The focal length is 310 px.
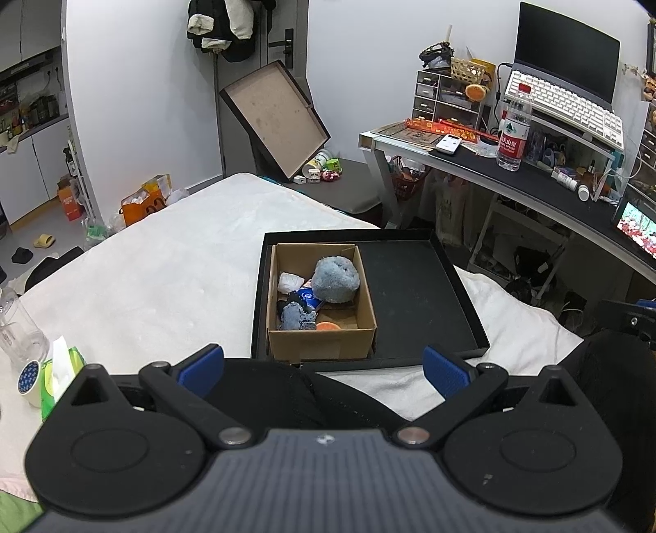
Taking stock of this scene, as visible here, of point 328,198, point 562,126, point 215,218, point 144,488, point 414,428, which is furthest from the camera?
point 328,198

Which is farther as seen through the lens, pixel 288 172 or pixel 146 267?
pixel 288 172

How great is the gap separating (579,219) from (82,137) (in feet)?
6.535

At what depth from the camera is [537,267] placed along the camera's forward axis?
0.835 metres

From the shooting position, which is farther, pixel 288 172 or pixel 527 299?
pixel 288 172

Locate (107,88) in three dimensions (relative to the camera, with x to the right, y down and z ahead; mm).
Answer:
(-1126, -963, 1056)

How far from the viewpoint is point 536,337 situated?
50.2cm

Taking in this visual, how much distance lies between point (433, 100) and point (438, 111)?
39mm

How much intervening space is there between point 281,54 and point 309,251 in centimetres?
121.0

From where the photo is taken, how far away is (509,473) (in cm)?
4.1

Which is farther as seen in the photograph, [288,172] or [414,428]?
[288,172]

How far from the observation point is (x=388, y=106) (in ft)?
3.407

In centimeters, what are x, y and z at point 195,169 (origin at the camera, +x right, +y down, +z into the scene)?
(-82.5, -66.6, 175.6)

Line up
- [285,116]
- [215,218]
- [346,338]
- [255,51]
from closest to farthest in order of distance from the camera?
[346,338]
[215,218]
[285,116]
[255,51]

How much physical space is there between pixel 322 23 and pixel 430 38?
49.9 cm

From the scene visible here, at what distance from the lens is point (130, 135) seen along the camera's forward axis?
51.63 inches

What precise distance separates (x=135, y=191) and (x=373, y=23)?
4.935 feet

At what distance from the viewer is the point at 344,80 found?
42.94 inches

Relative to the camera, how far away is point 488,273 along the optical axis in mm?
932

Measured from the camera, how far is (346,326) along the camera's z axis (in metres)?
0.525

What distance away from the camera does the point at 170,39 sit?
45.62 inches

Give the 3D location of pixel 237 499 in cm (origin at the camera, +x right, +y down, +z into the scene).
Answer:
(-1.5, 3.8, 4.0)

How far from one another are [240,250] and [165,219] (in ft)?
1.021
